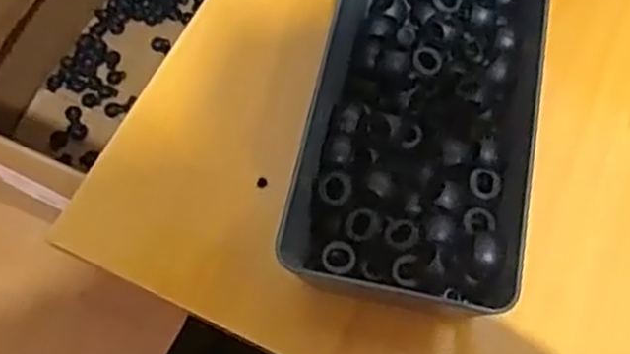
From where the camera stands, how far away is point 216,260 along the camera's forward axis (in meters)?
0.34

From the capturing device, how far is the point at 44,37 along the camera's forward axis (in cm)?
89.9

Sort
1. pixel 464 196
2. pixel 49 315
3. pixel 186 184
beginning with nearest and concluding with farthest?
pixel 464 196, pixel 186 184, pixel 49 315

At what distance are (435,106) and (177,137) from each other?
11.9cm

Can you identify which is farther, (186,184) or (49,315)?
(49,315)

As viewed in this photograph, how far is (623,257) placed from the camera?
33.3cm

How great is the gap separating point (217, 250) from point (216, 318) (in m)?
0.03

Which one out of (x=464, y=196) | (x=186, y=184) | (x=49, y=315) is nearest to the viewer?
(x=464, y=196)

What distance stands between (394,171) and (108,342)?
23.16 inches

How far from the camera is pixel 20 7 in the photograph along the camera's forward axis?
79.2cm

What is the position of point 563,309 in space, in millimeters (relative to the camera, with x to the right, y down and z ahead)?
(105, 56, 327)

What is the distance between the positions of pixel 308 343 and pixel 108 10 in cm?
75.1

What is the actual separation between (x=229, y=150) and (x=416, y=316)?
0.364 feet

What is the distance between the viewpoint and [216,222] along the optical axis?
0.34 metres

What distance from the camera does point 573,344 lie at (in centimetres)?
32.1

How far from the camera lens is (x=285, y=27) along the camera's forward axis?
37.7 cm

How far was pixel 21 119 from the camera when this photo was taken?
911mm

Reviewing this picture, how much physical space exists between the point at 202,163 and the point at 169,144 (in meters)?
0.02

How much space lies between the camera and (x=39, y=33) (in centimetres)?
89.0

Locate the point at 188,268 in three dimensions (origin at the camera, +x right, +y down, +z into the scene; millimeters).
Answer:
(-54, 39, 335)

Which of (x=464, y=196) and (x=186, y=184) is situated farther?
(x=186, y=184)

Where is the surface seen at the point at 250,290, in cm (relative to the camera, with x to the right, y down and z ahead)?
(-2.7, 4.8, 33.4)

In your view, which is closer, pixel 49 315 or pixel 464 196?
pixel 464 196
